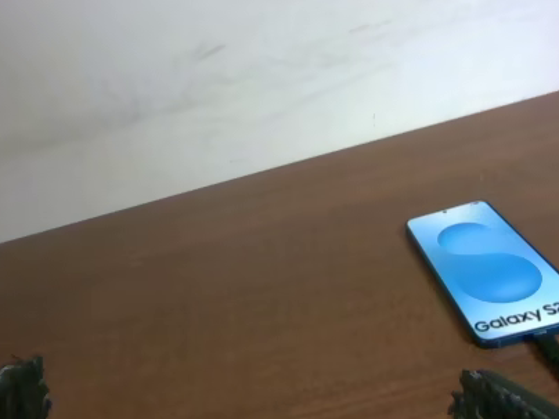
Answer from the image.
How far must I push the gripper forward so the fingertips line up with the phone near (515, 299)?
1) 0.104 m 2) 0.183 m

2

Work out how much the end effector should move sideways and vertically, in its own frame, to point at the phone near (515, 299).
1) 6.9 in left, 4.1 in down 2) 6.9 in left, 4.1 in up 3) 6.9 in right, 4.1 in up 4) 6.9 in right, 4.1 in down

4

